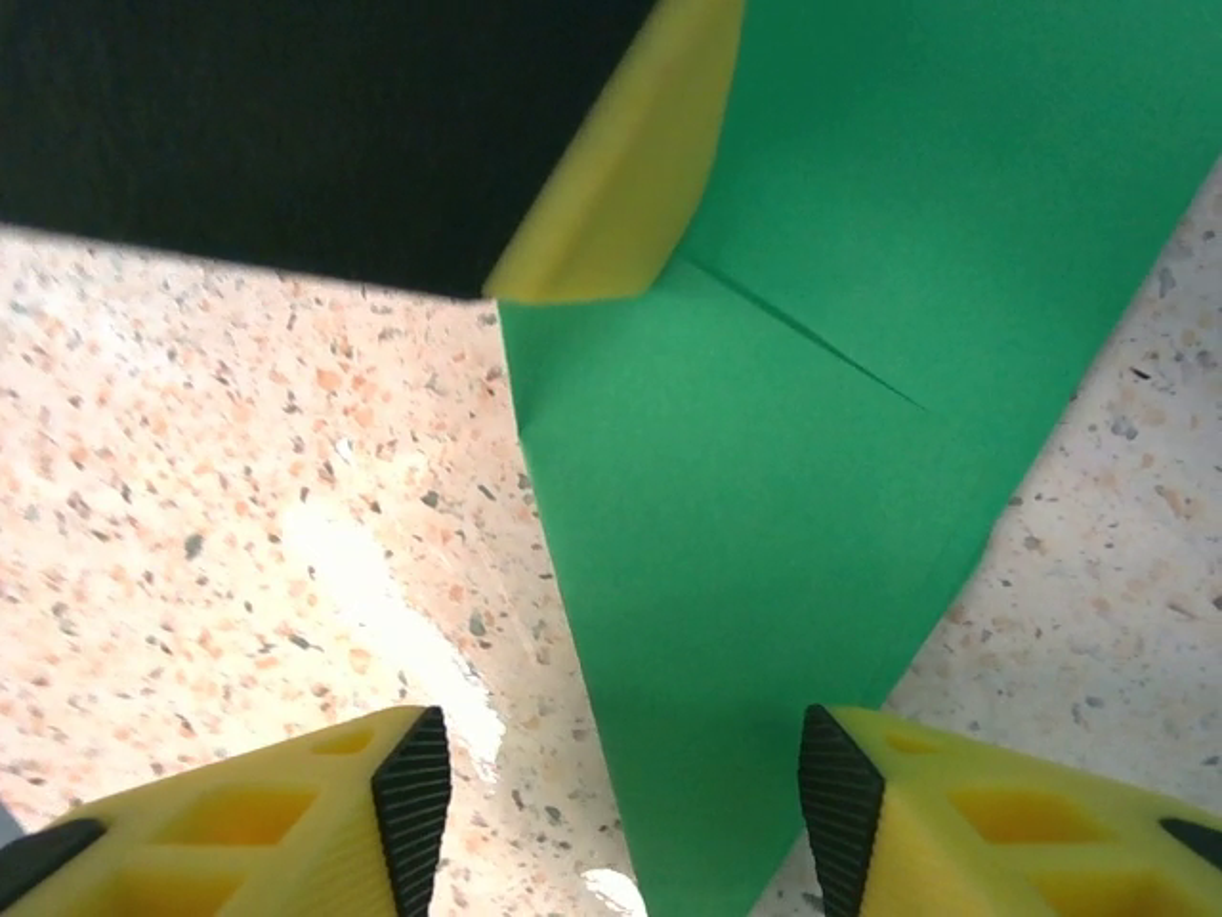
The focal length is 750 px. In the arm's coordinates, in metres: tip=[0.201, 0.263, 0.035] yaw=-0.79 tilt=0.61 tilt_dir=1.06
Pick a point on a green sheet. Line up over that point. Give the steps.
Green sheet: at (783, 444)
Spot straight below the gripper: (656, 703)
Gap right in the image ≈ 0.020 m
Gap up in the image ≈ 0.040 m
Image right, in the arm's axes = (cos(yaw), sin(yaw)) = (cos(-0.79), sin(-0.79)) = (0.704, -0.710)
Image up, in the arm's axes = (-sin(yaw), cos(yaw)) = (0.710, 0.704)
Move = gap right × image right + gap up × image up = 0.020 × (0.704, -0.710) + 0.040 × (0.710, 0.704) = (0.042, 0.014) m
New position = tip + move = (0.201, 0.263) + (0.042, 0.014) = (0.243, 0.277) m
Distance to move = √(0.042² + 0.014²) = 0.044 m
Lined up before the move (within 0.02 m)? 0.044 ≥ 0.02, so no
